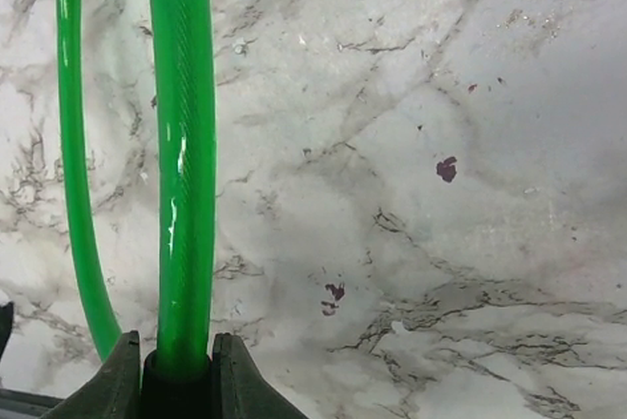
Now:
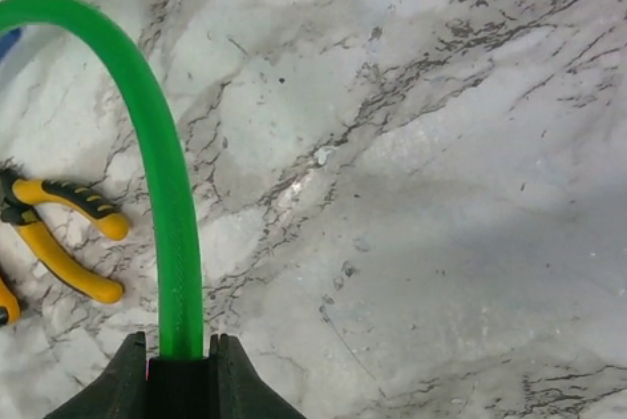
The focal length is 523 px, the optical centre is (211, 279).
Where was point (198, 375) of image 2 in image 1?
moved
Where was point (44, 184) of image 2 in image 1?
out of view
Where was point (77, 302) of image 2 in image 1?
out of view
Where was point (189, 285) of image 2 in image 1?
moved
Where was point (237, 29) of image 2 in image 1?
out of view
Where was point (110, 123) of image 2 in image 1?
out of view
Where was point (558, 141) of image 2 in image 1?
out of view
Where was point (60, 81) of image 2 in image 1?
out of view
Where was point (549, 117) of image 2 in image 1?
out of view
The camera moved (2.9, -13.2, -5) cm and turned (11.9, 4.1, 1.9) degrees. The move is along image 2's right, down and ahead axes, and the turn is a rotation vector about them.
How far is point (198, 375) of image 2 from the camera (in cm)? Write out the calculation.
Match in image 1: it moved, so can't triangulate
Depth by eye ~ 12.4 cm
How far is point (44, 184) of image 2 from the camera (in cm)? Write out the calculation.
Match in image 1: out of view, so can't triangulate
Depth by eye ~ 27.7 cm
